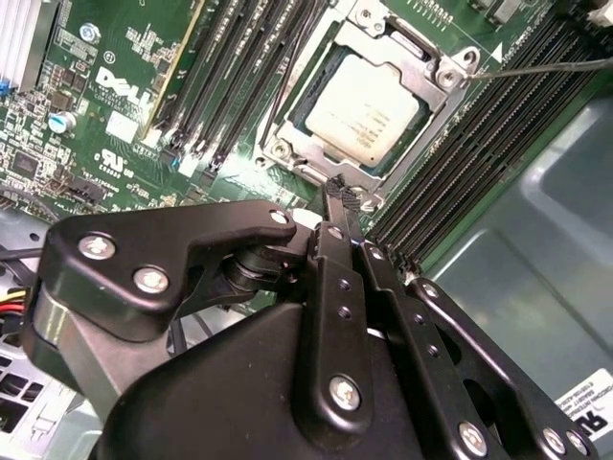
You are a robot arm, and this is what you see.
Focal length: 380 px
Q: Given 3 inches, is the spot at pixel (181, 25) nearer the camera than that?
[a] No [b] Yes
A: [a] No
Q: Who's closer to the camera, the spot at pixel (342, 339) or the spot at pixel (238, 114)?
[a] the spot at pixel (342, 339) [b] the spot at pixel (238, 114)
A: [a] the spot at pixel (342, 339)
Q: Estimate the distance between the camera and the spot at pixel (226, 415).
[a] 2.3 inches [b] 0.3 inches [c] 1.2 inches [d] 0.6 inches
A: [a] 2.3 inches
